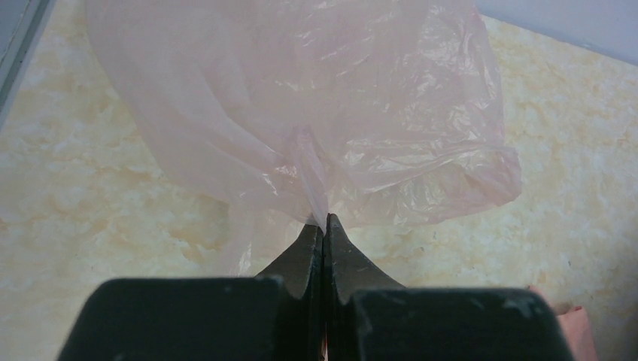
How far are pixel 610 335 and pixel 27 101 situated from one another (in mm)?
794

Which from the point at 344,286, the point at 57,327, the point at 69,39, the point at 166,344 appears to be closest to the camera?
the point at 166,344

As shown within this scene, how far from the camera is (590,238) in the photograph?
19.32 inches

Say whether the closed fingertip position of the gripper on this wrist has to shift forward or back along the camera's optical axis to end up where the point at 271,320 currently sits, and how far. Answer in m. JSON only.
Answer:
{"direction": "back", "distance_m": 0.113}

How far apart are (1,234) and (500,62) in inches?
27.09

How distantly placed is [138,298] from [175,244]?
1.138ft

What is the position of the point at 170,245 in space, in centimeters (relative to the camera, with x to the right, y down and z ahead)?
(-16.4, 6.9, 34.5)

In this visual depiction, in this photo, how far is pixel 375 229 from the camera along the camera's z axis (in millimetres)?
407

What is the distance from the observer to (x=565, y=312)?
1.464ft

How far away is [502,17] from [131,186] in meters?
0.629

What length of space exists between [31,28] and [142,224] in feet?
0.869

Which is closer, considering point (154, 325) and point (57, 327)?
point (154, 325)

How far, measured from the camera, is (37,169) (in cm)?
33.1

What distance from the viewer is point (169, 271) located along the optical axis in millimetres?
339

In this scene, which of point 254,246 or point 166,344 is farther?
point 254,246

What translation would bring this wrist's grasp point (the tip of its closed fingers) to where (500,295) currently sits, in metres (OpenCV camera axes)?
(0.019, -0.007, -0.114)

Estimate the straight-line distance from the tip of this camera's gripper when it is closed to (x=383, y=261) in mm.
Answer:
273

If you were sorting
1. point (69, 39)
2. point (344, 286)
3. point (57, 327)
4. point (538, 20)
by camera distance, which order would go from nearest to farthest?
1. point (344, 286)
2. point (57, 327)
3. point (69, 39)
4. point (538, 20)

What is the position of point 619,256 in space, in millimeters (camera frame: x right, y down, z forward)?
(456, 118, 496)

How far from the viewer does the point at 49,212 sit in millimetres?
325

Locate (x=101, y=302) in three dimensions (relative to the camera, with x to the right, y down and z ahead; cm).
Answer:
(-2.4, 1.3, 3.4)

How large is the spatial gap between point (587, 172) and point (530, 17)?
0.280 meters

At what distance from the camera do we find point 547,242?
18.46 inches

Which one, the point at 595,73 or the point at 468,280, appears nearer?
the point at 468,280

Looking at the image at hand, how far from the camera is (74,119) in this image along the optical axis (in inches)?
13.83

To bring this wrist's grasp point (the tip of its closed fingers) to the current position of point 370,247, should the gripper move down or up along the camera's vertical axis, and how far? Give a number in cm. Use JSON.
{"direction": "down", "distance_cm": 6.3}

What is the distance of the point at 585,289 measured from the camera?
0.466 m
